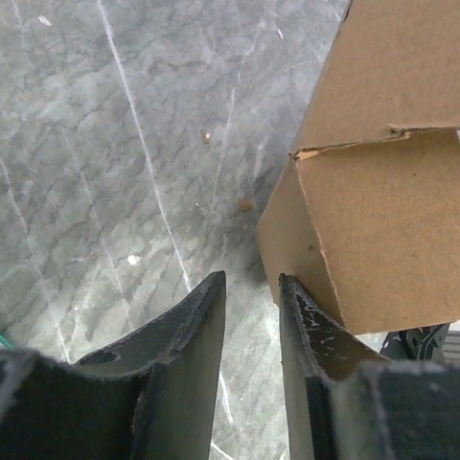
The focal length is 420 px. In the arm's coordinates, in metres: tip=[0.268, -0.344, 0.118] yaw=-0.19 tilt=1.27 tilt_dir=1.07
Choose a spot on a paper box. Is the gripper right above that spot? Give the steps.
Paper box: pixel (331, 230)
Where the gripper would land: (252, 281)
Error right in the picture ≈ -0.003 m
Error up in the picture ≈ 0.012 m
Picture right, in the arm's axes = (cos(yaw), sin(yaw)) = (cos(-0.19), sin(-0.19)) = (0.982, -0.189)
Picture up, in the arm's axes = (-sin(yaw), cos(yaw)) = (0.189, 0.982)
Move = error right · picture right + error up · picture up = -0.003 · (0.982, -0.189) + 0.012 · (0.189, 0.982) = (-0.001, 0.012) m
Goal = tip + move = (0.268, -0.344) + (-0.001, 0.012) = (0.267, -0.332) m
Distance to move = √((-0.001)² + 0.012²) = 0.012 m
Lined up (within 0.02 m)? 0.012 < 0.02, so yes
